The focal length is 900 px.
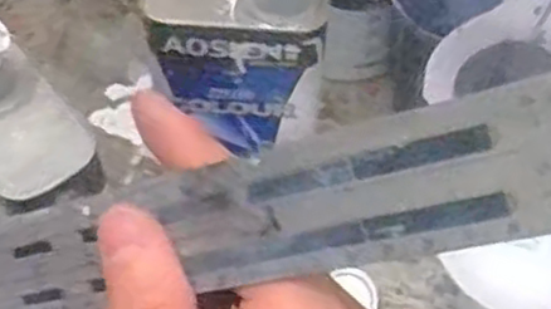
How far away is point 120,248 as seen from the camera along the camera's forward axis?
0.769 ft

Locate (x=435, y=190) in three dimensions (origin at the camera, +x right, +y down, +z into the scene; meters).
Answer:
(0.035, 0.008, 0.194)

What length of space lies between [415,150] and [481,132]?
0.63 inches

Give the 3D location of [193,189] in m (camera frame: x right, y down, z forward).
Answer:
(-0.021, 0.009, 0.234)

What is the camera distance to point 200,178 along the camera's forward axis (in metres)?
0.233

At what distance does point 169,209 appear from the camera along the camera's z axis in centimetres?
23.9

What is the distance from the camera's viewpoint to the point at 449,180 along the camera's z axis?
0.631 feet

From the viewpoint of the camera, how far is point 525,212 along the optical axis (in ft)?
0.602

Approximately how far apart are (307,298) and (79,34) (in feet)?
1.979

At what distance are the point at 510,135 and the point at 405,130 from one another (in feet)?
0.079

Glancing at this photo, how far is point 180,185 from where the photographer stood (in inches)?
9.32

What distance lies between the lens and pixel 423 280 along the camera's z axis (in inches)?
25.52

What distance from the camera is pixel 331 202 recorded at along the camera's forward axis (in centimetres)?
21.1

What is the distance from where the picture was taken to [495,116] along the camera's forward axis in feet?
0.605

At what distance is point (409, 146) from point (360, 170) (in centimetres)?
1.4

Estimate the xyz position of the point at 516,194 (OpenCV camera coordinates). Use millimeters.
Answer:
(50, 8, 184)
